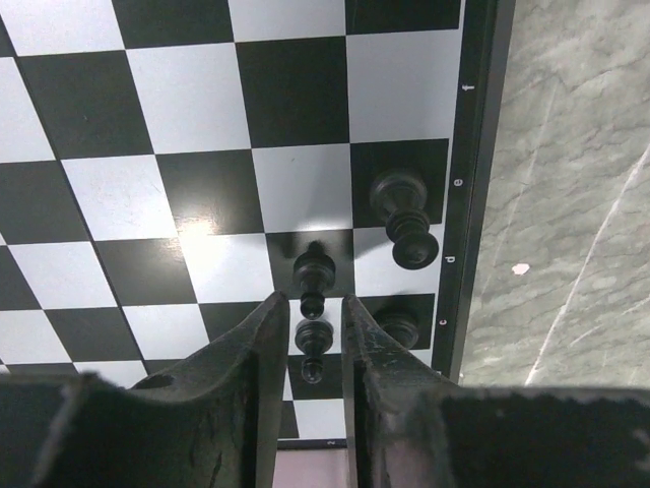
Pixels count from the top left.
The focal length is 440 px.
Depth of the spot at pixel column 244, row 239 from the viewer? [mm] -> I'd estimate 160 mm.
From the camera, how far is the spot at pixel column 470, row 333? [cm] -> 20.7 cm.
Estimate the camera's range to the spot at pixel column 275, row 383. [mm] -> About 118 mm.
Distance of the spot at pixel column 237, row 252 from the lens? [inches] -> Maybe 6.4 in.
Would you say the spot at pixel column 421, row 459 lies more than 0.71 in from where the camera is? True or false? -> true
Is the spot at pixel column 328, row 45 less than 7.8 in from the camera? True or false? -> true
